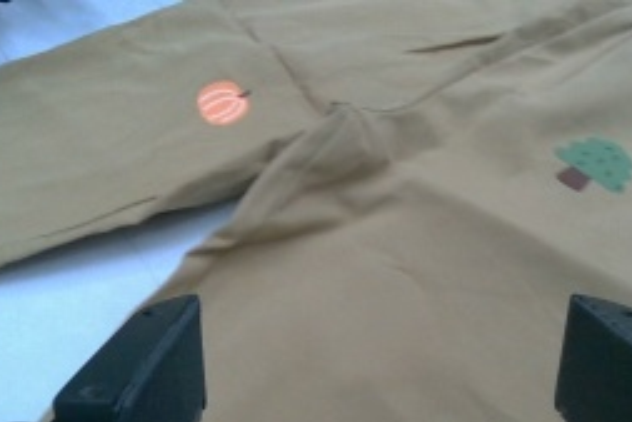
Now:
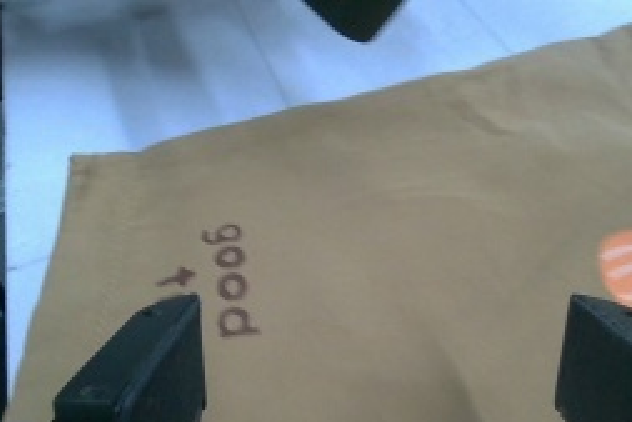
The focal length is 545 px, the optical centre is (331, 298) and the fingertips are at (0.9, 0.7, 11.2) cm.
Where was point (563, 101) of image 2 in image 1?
[189, 28]
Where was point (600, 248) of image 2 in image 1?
[198, 96]
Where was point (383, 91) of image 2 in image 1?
[70, 43]
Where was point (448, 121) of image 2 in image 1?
[116, 52]
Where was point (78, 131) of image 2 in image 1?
out of view
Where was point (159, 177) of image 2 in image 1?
out of view
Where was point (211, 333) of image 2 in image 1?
out of view
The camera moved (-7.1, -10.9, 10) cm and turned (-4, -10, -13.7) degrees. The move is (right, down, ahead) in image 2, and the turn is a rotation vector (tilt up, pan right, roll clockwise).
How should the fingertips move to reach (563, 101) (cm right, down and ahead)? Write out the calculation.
In image 1: (189, 28)
Lens distortion: small
With the camera's turn undone = (189, 28) rotated by (4, 10, 13.7) degrees = (356, -30)
Shift in x = 356 − 563 = -207 px
Pixels from centre = 356 − 331 = 25 px
Depth = (focal length × move right − pixels from centre × move ahead) / shift = (545 × (-7.1) − 25 × 10) / (-207) = (-3869.5 − 250) / (-207) = -4119.5 / (-207) = 19.9 cm
Right of the camera = (x − centre x) × depth / focal length = (563 − 331) × 19.9 / 545 = 8.5 cm
Down from the camera = (y − centre y) × depth / focal length = (101 − 298) × 19.9 / 545 = -7.2 cm
From the fingertips = (right, down, depth) − fingertips = (8.5, -7.2, 19.9) − (0.9, 0.7, 11.2) = (7.6, -7.9, 8.7) cm
Between the fingers? no
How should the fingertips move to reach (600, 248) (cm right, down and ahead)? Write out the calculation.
In image 1: (198, 96)
Lens distortion: small
With the camera's turn undone = (198, 96) rotated by (4, 10, 13.7) degrees = (348, 41)
Shift in x = 348 − 600 = -252 px
Pixels from centre = 348 − 331 = 17 px
Depth = (focal length × move right − pixels from centre × move ahead) / shift = (545 × (-7.1) − 17 × 10) / (-252) = (-3869.5 − 170) / (-252) = -4039.5 / (-252) = 16.0 cm
Right of the camera = (x − centre x) × depth / focal length = (600 − 331) × 16.0 / 545 = 7.9 cm
Down from the camera = (y − centre y) × depth / focal length = (248 − 298) × 16.0 / 545 = -1.5 cm
From the fingertips = (right, down, depth) − fingertips = (7.9, -1.5, 16.0) − (0.9, 0.7, 11.2) = (7.0, -2.2, 4.8) cm
Between the fingers? no
